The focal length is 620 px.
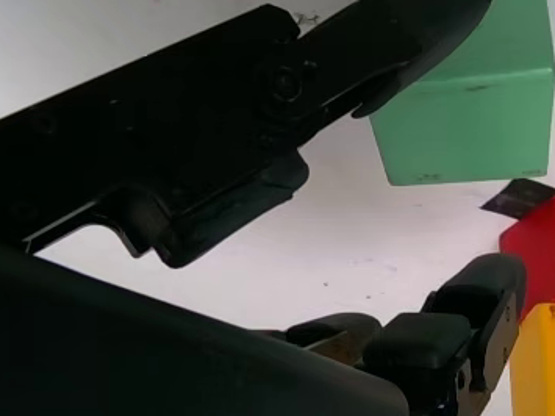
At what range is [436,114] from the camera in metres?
0.161

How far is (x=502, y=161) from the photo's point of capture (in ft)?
0.569

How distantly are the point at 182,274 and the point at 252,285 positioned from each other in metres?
0.043

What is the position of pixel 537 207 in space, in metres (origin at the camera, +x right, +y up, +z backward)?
(0.118, 0.001, -0.268)

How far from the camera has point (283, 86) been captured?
9.0cm

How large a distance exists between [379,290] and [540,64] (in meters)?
0.233

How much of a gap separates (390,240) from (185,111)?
0.239 m

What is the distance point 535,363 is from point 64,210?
21.5cm

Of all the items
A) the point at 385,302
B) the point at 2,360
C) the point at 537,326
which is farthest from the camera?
the point at 385,302

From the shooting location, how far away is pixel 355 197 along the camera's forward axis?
28.5cm

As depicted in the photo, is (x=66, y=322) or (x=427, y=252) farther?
(x=427, y=252)

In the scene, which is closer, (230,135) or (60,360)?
(60,360)

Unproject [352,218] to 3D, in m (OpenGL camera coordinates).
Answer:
(0.037, -0.005, -0.300)

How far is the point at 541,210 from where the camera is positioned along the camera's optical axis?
0.867 feet

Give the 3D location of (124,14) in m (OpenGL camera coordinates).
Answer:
(-0.051, 0.065, -0.218)

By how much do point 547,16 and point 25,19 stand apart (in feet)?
0.569

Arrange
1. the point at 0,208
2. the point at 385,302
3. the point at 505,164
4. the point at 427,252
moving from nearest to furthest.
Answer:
the point at 0,208, the point at 505,164, the point at 427,252, the point at 385,302

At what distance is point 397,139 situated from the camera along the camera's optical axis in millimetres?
172

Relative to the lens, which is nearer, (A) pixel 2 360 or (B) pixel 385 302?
(A) pixel 2 360

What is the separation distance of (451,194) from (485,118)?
4.58 inches

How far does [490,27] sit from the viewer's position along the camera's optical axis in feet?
0.506

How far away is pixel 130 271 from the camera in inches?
15.12

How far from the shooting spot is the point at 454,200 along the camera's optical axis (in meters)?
0.275
